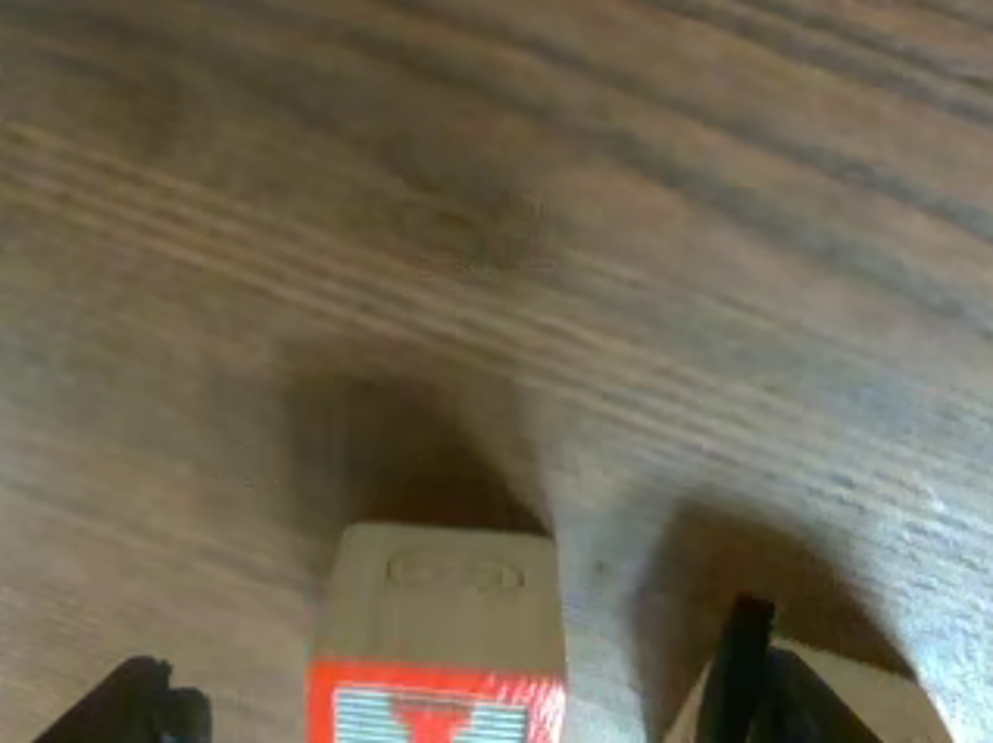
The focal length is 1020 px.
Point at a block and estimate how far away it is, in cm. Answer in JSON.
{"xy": [435, 682], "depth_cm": 11.6}
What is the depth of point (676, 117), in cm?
11.9
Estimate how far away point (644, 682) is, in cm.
14.9
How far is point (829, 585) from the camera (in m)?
0.14
